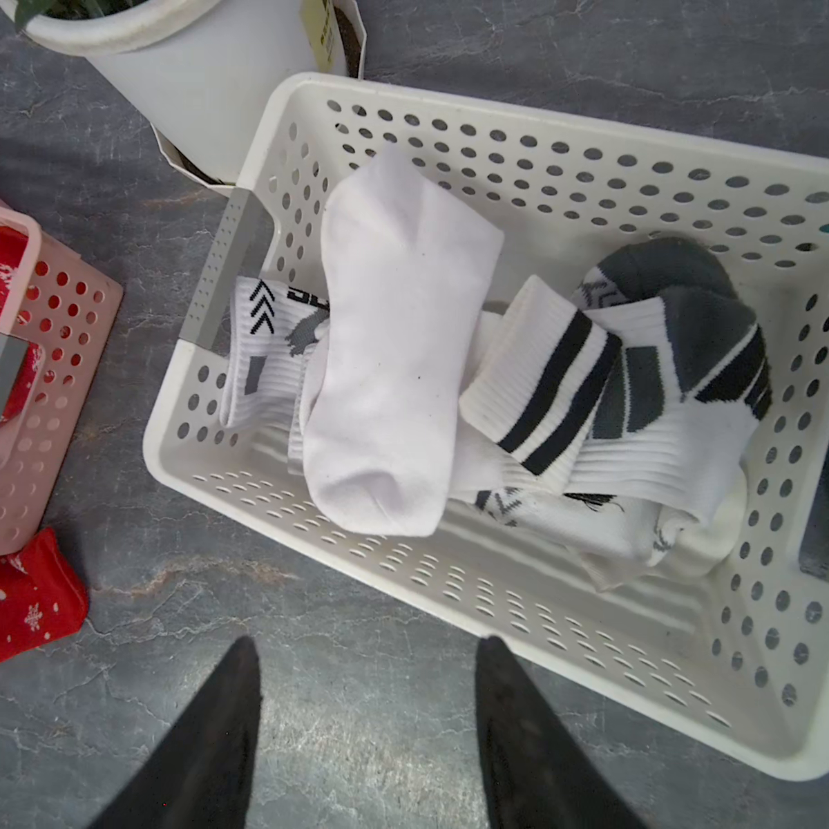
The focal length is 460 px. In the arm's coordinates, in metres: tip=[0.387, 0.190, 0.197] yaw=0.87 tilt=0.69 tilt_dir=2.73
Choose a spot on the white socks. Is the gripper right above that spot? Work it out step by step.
White socks: at (385, 374)
Where the gripper would land: (423, 580)
Gap right in the picture ≈ -0.015 m
Gap up in the picture ≈ 0.085 m
Picture right, in the arm's axes = (cos(yaw), sin(yaw)) = (cos(0.87), sin(0.87)) = (0.645, 0.764)
Picture up, in the arm's axes = (-sin(yaw), cos(yaw)) = (-0.764, 0.645)
Move = gap right × picture right + gap up × picture up = -0.015 × (0.645, 0.764) + 0.085 × (-0.764, 0.645) = (-0.075, 0.043) m
Goal = tip + move = (0.387, 0.190) + (-0.075, 0.043) = (0.312, 0.233) m
Distance to move = √((-0.075)² + 0.043²) = 0.086 m
Lined up (within 0.02 m)? 0.086 ≥ 0.02, so no
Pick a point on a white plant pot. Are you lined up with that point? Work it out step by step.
White plant pot: at (198, 79)
Where the gripper would land: (423, 580)
Gap right in the picture ≈ -0.102 m
Gap up in the picture ≈ 0.222 m
Picture right, in the arm's axes = (cos(yaw), sin(yaw)) = (cos(0.87), sin(0.87)) = (0.645, 0.764)
Picture up, in the arm's axes = (-sin(yaw), cos(yaw)) = (-0.764, 0.645)
Move = gap right × picture right + gap up × picture up = -0.102 × (0.645, 0.764) + 0.222 × (-0.764, 0.645) = (-0.235, 0.065) m
Goal = tip + move = (0.387, 0.190) + (-0.235, 0.065) = (0.152, 0.255) m
Distance to move = √((-0.235)² + 0.065²) = 0.244 m
Lined up (within 0.02 m)? 0.244 ≥ 0.02, so no
